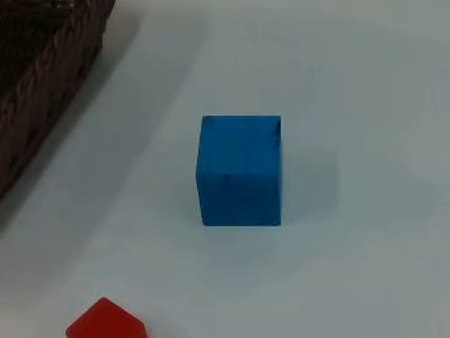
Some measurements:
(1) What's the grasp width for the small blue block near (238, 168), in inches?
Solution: 1.9 in
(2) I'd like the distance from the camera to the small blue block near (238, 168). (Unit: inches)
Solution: 18.5 in
